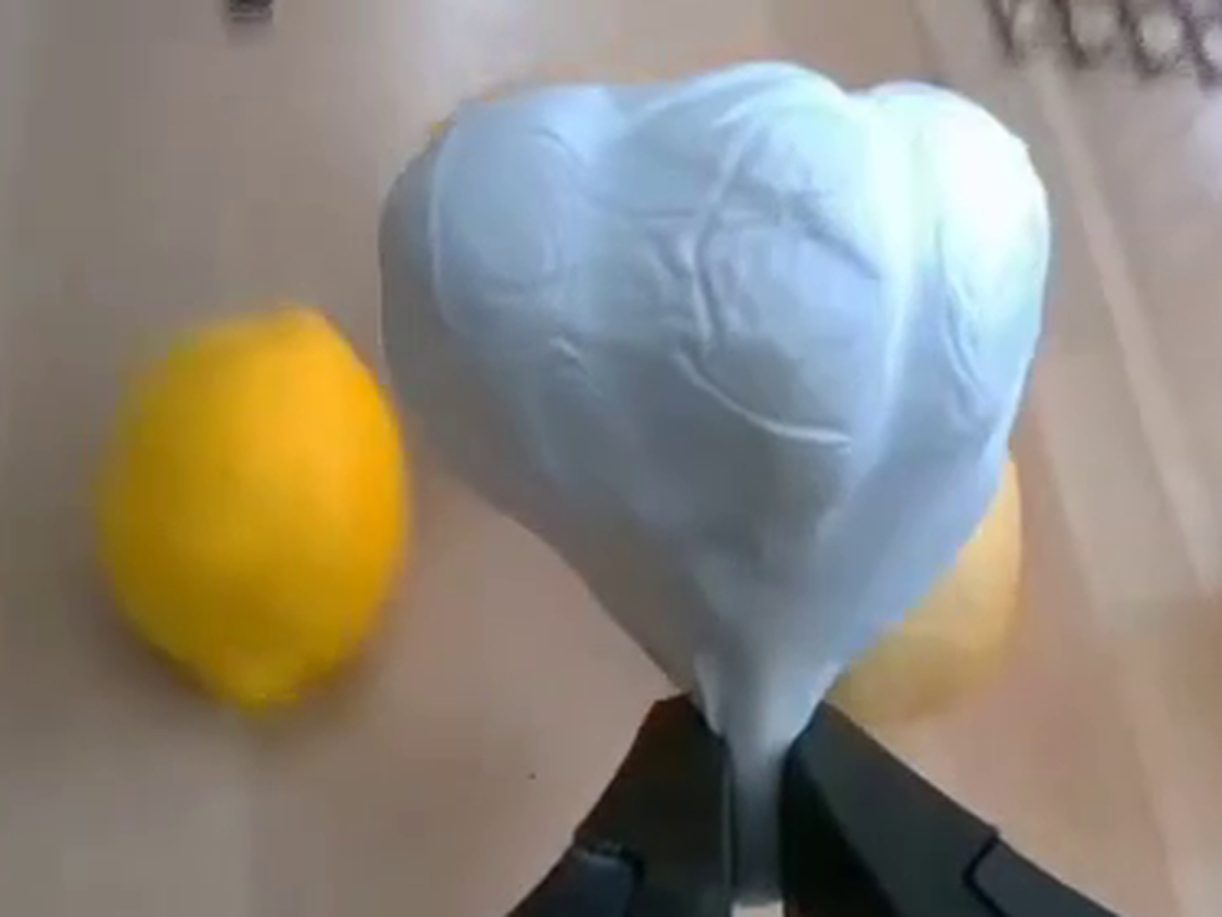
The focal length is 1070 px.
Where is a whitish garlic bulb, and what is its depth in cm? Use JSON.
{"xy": [724, 353], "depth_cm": 8.1}
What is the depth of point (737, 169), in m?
0.082
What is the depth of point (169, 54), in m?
0.245
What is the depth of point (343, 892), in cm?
18.4
